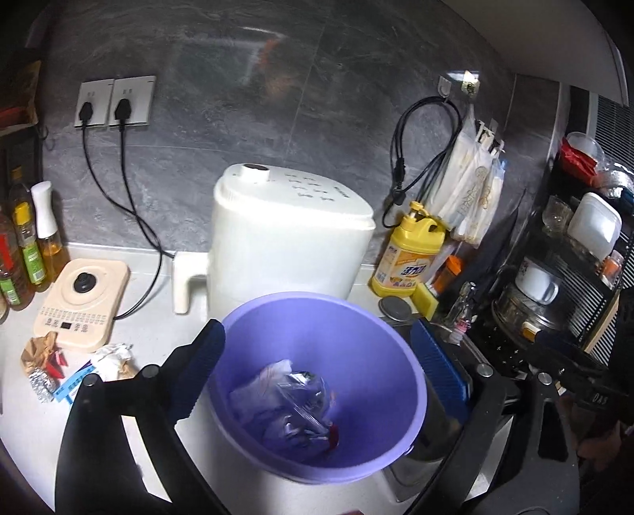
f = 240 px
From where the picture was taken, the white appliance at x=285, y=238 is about 24 cm away.
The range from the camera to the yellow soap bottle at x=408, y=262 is 54 cm.
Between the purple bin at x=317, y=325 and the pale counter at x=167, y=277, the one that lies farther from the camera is the pale counter.
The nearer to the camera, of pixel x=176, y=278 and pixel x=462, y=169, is pixel x=176, y=278.
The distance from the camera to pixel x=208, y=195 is 41 cm.
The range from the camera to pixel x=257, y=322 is 24 cm.
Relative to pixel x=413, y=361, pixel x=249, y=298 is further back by 5 cm.
